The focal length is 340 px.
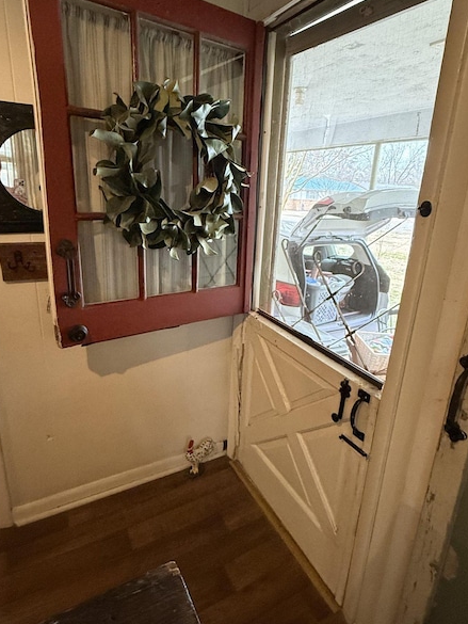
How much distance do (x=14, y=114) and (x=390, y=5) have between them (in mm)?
1263

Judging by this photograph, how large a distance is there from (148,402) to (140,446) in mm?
248

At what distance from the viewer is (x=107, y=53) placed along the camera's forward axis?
3.82 feet

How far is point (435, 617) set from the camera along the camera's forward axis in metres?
1.06

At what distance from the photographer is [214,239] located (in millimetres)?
1393

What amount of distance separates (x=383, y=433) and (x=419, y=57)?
1138mm

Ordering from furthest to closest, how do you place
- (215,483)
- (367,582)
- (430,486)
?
(215,483) > (367,582) > (430,486)

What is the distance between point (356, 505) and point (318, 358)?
501 millimetres

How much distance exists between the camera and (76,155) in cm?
120

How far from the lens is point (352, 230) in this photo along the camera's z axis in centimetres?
124

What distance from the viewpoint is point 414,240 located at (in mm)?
877

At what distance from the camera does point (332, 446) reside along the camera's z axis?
4.28 feet

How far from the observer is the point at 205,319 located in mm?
1536

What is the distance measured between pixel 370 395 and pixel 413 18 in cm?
116

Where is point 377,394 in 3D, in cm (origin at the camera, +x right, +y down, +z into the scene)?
(45, 25, 107)

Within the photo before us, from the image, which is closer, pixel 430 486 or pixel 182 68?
pixel 430 486

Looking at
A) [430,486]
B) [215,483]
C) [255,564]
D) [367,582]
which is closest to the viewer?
[430,486]

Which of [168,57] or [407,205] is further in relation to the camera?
[168,57]

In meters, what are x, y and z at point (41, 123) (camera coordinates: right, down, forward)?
(-0.58, -0.58, 1.03)

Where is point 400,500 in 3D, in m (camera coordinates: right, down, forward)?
(0.49, 0.55, 1.02)

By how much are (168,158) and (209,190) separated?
216mm

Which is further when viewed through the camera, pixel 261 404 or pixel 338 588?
pixel 261 404

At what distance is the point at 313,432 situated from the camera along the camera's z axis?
1396 millimetres
